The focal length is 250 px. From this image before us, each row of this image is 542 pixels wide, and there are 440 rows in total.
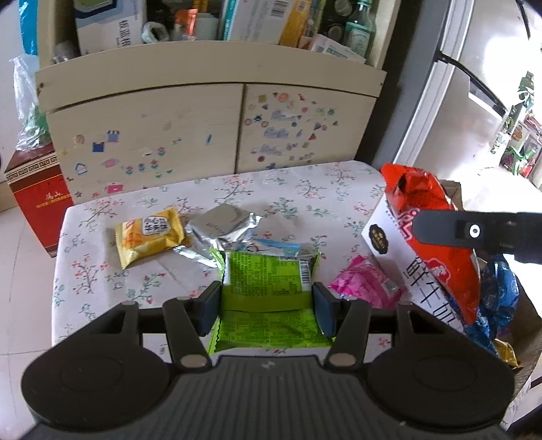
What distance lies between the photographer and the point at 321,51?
0.311m

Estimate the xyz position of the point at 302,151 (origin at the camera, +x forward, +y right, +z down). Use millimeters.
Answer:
(427, 61, -133)

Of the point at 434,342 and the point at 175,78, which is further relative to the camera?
the point at 175,78

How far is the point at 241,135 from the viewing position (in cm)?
35.5

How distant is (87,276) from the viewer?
224 millimetres

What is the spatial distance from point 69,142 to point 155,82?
13.6 cm

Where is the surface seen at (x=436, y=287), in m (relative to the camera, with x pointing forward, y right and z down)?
(0.204, 0.166, 0.059)

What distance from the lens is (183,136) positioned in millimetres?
313

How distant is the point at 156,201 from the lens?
0.329 metres

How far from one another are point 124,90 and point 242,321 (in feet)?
0.923

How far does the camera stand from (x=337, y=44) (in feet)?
1.014

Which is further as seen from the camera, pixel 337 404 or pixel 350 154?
pixel 350 154

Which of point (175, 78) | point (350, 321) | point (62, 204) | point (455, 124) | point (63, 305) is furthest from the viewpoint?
point (62, 204)

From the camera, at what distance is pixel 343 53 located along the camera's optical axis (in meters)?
0.326

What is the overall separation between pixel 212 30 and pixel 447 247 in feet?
1.120

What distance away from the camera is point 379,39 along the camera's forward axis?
1.090 feet

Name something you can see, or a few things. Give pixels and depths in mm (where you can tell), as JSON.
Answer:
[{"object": "flowered table", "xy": [112, 216], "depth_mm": 292}, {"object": "silver foil packet", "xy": [223, 225], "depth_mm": 268}, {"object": "pink packet", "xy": [365, 283], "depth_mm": 224}, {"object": "red carton", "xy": [37, 192]}, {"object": "cream cabinet", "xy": [203, 135], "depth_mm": 326}, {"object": "yellow packet", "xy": [148, 236], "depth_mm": 263}]

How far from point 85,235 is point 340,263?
12.75 inches
